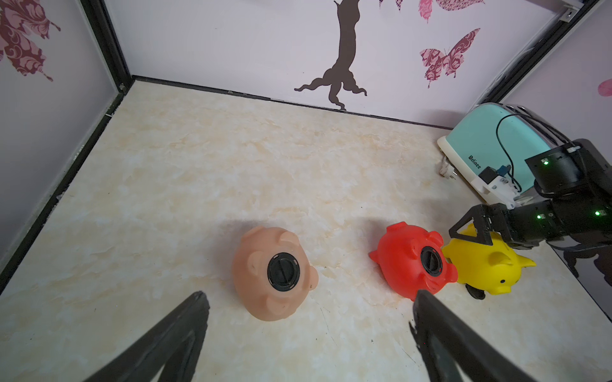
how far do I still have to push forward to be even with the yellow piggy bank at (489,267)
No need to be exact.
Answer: 21 cm
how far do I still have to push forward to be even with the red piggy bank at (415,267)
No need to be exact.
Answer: 18 cm
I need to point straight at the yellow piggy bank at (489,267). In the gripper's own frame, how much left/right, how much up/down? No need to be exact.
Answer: right by 32 cm, down by 20 cm
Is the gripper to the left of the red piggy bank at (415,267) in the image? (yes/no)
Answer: yes
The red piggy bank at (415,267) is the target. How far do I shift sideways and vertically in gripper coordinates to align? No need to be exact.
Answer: right by 17 cm, down by 17 cm
